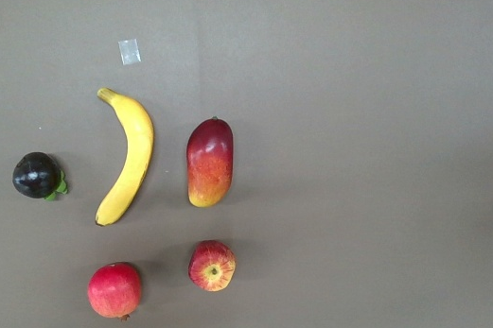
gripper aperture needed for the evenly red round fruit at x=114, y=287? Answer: 2.9 inches
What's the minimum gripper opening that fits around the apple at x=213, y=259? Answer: 2.5 inches
